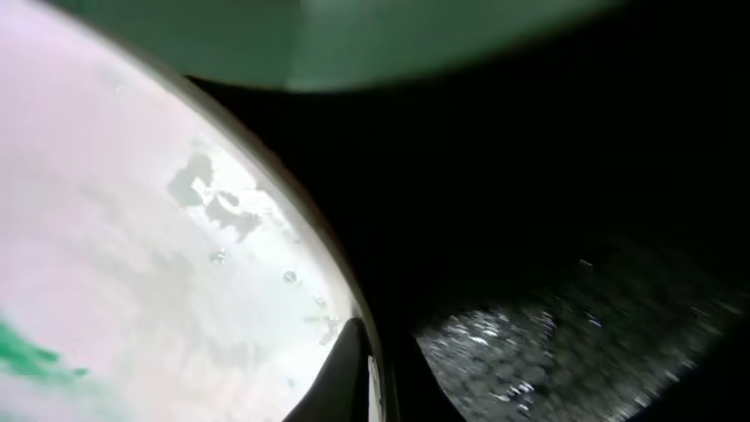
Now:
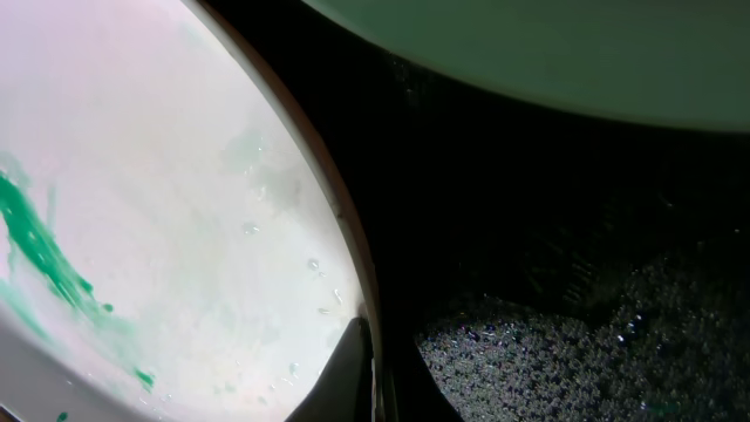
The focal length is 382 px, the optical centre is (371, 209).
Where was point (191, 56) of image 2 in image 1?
[126, 90]
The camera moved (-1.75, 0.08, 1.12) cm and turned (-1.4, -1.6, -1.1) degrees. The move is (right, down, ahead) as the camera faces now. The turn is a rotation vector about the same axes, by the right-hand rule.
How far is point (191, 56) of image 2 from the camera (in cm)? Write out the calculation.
Match in image 1: (126, 90)
Lens distortion: small
Without the rotation = (126, 90) rotated by (1.4, 1.6, 1.1) degrees = (141, 77)
Shift in x = 141 - 191 = -50 px
Pixels from centre = 141 - 371 = -230 px
Depth = (focal length * move right - pixels from centre * move ahead) / shift = (382 * (-1.75) - (-230) * 1.12) / (-50) = (-668.5 - (-257.6)) / (-50) = -410.9 / (-50) = 8.2 cm
